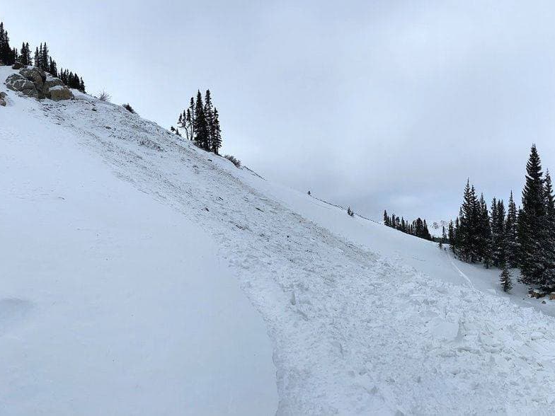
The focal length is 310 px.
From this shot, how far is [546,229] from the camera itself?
38.4m

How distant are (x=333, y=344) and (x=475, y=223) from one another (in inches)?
2040

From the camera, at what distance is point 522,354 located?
28.1ft

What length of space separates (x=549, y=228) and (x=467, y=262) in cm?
1221

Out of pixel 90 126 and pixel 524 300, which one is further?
pixel 524 300

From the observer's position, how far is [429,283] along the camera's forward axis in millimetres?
15235

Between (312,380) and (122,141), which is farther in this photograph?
(122,141)

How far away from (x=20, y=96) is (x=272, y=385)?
114 feet

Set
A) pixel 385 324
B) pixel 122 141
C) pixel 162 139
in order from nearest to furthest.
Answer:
pixel 385 324 < pixel 122 141 < pixel 162 139

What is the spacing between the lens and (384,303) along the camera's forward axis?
11535mm

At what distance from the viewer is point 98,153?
62.3 ft

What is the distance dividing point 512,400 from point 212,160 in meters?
33.5

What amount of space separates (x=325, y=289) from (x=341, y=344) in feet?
12.5

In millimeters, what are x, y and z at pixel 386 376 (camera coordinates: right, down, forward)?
(2455, 3819, 7139)

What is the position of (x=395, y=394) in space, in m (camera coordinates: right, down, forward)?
(2.43, 3.90, 6.57)

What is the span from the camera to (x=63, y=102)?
3175 centimetres

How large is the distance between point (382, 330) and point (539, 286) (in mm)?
38707

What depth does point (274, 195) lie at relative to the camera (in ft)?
113

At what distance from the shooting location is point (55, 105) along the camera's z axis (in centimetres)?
3019

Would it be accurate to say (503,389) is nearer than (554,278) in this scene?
Yes

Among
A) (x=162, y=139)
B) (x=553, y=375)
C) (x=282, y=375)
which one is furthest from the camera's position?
(x=162, y=139)

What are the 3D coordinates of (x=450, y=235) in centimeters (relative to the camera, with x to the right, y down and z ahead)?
(3136, 507, 5784)

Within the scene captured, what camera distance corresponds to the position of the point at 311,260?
50.3 feet
